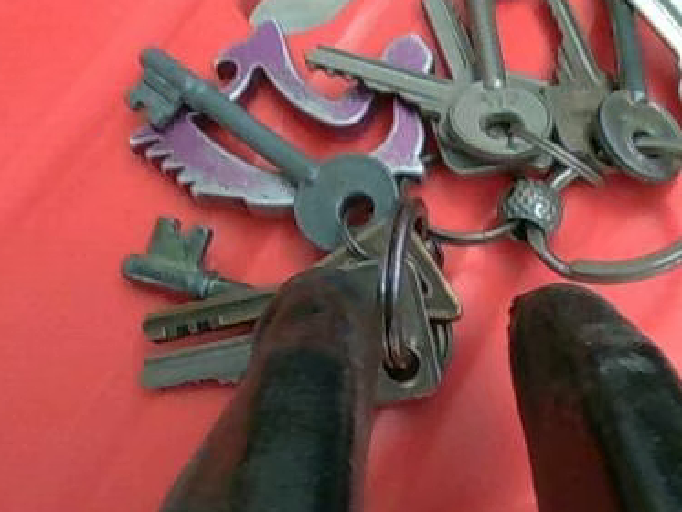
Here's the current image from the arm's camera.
What distance is the spot at pixel (600,205) from the camera at (cm)?
Around 13.1cm
I need to know if the spot at pixel (85,147) is closer than 6.5cm to the camera.
No
distance from the spot at pixel (266,149) to the spot at pixel (624,15) (cm)?
Around 7.3cm
